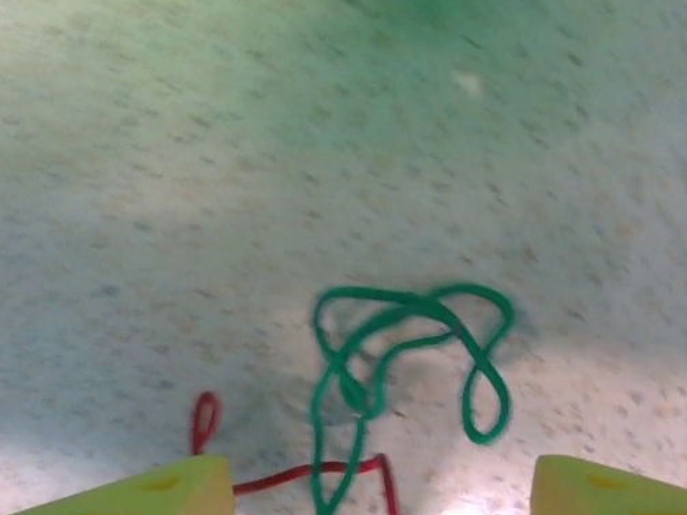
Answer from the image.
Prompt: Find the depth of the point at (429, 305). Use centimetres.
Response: 14.8 cm

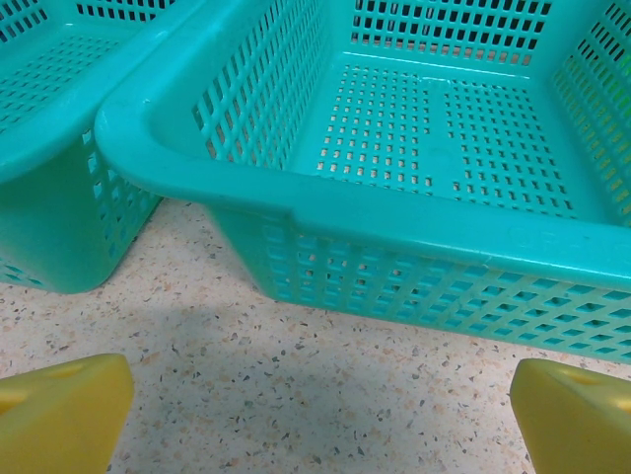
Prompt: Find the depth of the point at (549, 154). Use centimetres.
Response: 28.4 cm

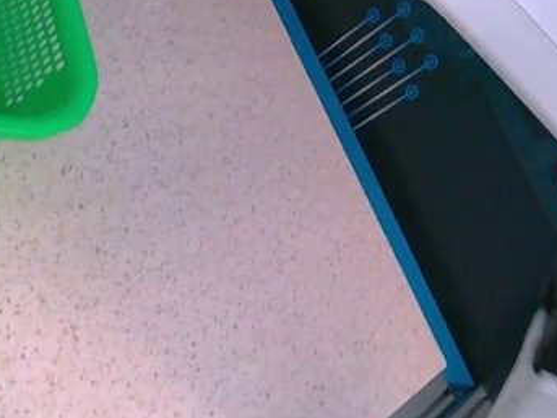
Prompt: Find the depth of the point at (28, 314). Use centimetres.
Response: 43.3 cm

